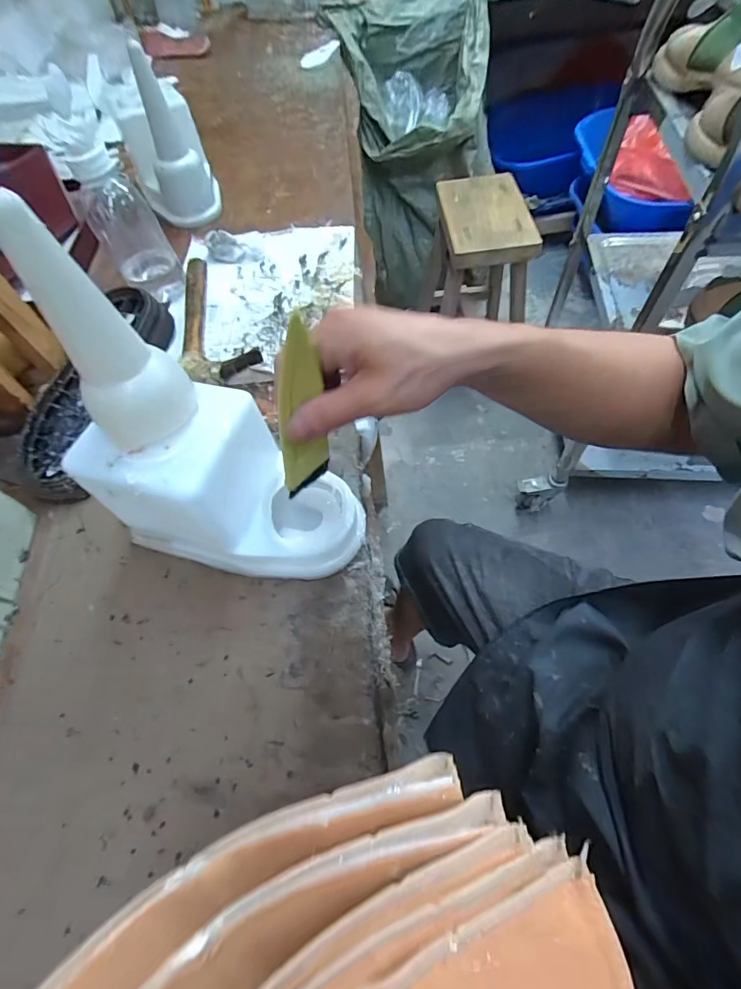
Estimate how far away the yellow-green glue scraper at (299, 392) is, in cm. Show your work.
Edges: (294, 312), (306, 486)
Real size ≈ 10.8 cm
Size in pixels = √((306 - 294)² + (486 - 312)²) = 174 px
Focal length ≈ 440 px
Distance = focal length · real size / size in pixels = 440 · 10.8 / 174 = 27.3 cm
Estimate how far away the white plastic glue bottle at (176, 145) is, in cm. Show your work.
Edges: (128, 40), (199, 227)
Real size ≈ 27.9 cm
Size in pixels = √((199 - 128)² + (227 - 40)²) = 200 px
Distance = focal length · real size / size in pixels = 440 · 27.9 / 200 = 61.4 cm
